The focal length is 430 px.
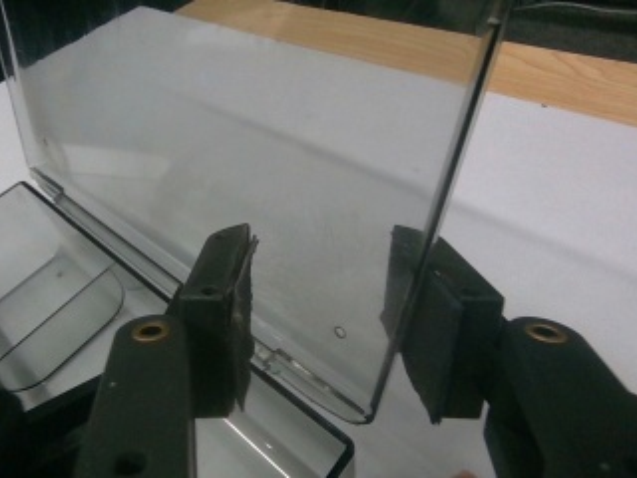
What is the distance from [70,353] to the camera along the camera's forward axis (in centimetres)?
17.2

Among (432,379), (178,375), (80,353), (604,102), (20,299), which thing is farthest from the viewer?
(604,102)

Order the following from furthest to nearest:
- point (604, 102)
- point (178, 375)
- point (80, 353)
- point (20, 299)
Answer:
point (604, 102) → point (20, 299) → point (80, 353) → point (178, 375)

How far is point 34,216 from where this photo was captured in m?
0.190

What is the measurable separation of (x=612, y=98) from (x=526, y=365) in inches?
10.82

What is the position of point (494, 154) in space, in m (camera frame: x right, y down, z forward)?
(0.088, -0.043, 0.226)

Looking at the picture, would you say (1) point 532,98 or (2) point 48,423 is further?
(1) point 532,98

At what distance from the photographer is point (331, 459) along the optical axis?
9.4 cm

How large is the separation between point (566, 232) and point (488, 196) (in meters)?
0.035

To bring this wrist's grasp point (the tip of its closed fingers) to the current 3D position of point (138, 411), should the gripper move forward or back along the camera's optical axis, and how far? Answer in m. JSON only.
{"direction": "back", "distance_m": 0.060}

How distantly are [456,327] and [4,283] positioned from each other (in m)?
0.209

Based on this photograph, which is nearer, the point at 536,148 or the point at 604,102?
the point at 536,148

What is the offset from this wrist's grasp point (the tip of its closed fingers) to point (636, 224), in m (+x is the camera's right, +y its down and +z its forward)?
(0.132, -0.013, 0.077)

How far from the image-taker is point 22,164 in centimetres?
27.1

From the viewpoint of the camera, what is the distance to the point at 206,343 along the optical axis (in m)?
0.074

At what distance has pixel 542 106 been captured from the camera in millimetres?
247

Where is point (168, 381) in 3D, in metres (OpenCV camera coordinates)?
(-0.021, 0.020, 0.058)

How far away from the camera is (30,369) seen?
6.26 inches

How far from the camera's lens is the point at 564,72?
0.298 meters

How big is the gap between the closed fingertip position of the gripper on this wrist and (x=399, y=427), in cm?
7.1

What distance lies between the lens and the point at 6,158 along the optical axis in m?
0.278

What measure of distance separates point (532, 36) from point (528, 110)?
153.5cm

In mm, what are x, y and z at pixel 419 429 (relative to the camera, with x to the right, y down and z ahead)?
(32, 62, 145)

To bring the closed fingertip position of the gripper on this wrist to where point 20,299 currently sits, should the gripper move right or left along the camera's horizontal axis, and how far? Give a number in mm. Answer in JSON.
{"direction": "left", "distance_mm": 140}

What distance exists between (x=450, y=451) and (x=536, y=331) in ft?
0.278

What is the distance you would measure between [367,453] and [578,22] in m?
1.826

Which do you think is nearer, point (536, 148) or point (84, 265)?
point (84, 265)
